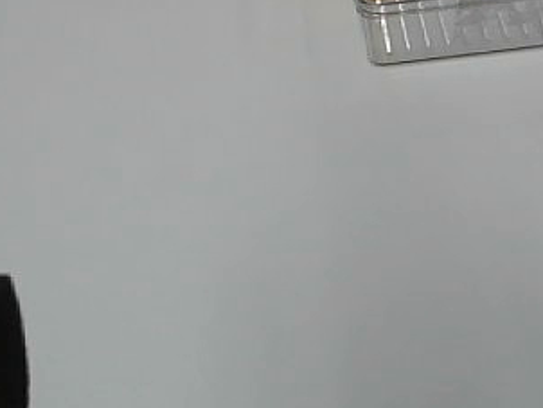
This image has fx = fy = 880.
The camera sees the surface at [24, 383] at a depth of 12.9 centimeters.
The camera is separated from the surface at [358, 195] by 43.0 centimeters.
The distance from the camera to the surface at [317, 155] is 44.7 centimeters.
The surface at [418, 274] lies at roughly 40.3 centimeters from the camera.
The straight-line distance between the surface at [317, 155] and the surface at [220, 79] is 7.5 centimeters.
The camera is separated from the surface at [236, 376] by 38.6 centimeters.
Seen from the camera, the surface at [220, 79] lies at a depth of 48.2 centimeters.
